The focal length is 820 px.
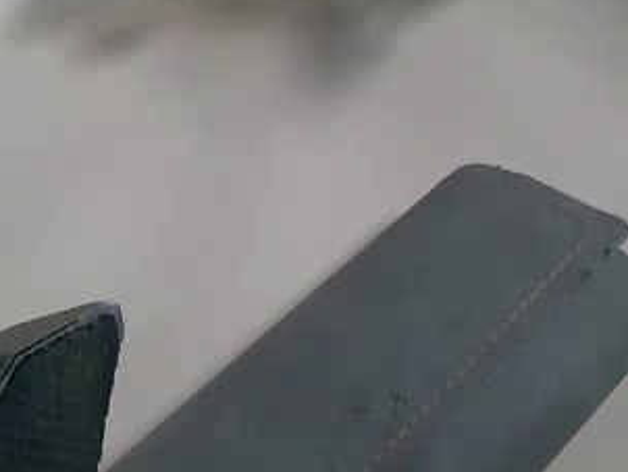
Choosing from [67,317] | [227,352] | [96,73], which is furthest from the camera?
[96,73]

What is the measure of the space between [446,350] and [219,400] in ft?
0.155

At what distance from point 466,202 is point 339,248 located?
47 millimetres

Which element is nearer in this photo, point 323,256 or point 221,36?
point 323,256

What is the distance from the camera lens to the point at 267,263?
22.6 centimetres

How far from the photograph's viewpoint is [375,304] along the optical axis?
175 millimetres

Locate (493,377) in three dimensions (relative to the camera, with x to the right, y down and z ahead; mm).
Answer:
(36, 28, 162)

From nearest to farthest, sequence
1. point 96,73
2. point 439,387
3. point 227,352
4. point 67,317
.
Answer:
point 67,317 → point 439,387 → point 227,352 → point 96,73

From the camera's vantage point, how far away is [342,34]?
0.285 m

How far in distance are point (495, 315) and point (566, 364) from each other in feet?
0.064

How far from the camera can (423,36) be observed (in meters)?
0.284

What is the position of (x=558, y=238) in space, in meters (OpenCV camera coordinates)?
(0.054, 0.001, 0.179)

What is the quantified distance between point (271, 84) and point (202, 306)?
8.7 centimetres

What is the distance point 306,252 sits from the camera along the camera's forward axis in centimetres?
22.8

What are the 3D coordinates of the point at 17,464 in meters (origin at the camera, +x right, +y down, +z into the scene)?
(-0.026, 0.020, 0.071)

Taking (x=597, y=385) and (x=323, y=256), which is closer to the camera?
(x=597, y=385)

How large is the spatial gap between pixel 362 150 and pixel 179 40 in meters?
0.081

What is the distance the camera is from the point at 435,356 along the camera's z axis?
0.532 feet

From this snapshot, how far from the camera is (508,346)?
16.5cm

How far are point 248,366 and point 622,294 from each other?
8.3 cm

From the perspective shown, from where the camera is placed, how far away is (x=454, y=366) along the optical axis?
161 mm

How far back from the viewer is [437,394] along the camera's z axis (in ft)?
0.517

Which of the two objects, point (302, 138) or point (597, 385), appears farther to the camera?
point (302, 138)
